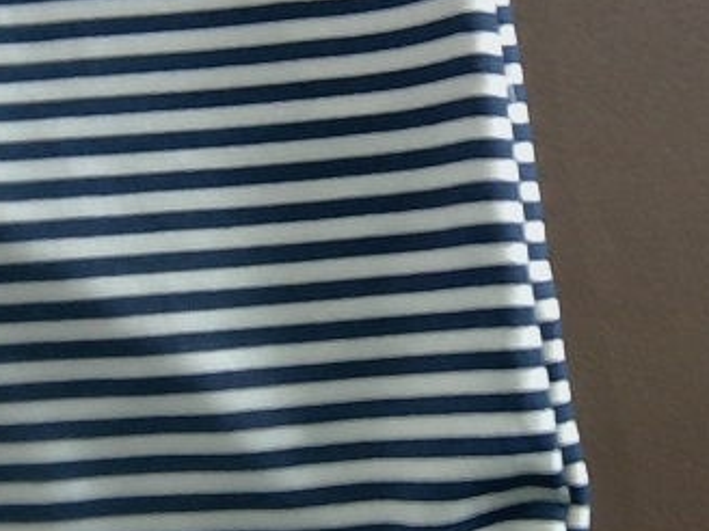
camera to the spot at x=474, y=327 distance pls
Roughly is fine. Tell me briefly.
Maybe 152 millimeters.
Could you tell me how far apart the spot at x=560, y=244 and the spot at x=305, y=18 really are? Roughly is fine. Answer in a sentence.
The distance is about 54 millimeters.
what depth is the spot at x=560, y=244 at
Roughly is fine. Tell me briefly.
Approximately 157 millimeters.
How far off is the spot at x=27, y=188 from whoever took this picture? Roughly is fine. Answer in a sentence.
Its depth is about 164 millimeters.
From this vantage point, how far off is the spot at x=305, y=18? Roughly is fine. Tell me briefly.
158 millimeters.
camera to the spot at x=91, y=61 distance pls
Roughly is fine. Answer in a sentence.
I'd say 164 millimeters.
Using depth, how far is the spot at x=91, y=61 from the spot at x=230, y=355? Roughly is fine. Tell me briefly.
About 52 millimeters apart.
the depth at the spot at x=230, y=355? Roughly is fine. Tell me briefly.
Depth: 158 millimeters.
